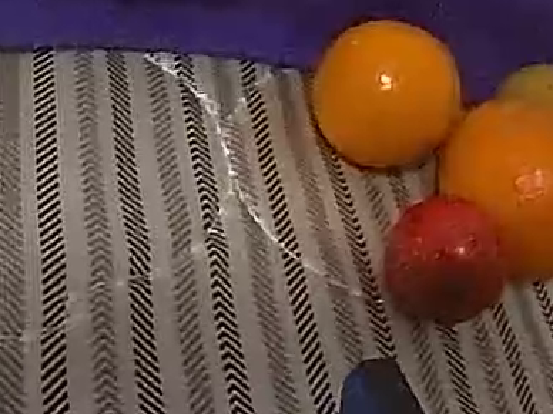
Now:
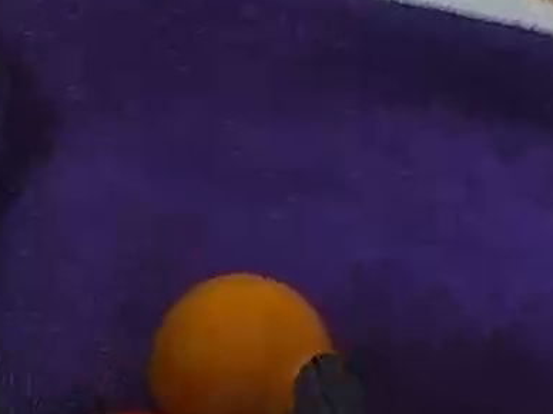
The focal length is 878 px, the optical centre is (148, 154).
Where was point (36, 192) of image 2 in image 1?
out of view
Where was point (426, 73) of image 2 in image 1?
out of view
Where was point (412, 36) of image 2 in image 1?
out of view
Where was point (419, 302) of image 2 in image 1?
out of view
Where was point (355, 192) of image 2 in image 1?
out of view
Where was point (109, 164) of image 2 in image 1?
out of view
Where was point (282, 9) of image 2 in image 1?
out of view
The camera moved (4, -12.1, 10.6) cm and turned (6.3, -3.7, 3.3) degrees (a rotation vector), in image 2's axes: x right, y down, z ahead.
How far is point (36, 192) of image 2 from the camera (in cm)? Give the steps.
Match in image 1: out of view, so can't triangulate
Estimated depth ~ 19.8 cm
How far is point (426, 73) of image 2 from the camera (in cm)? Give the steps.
Match in image 1: out of view, so can't triangulate
Estimated depth ~ 24.2 cm
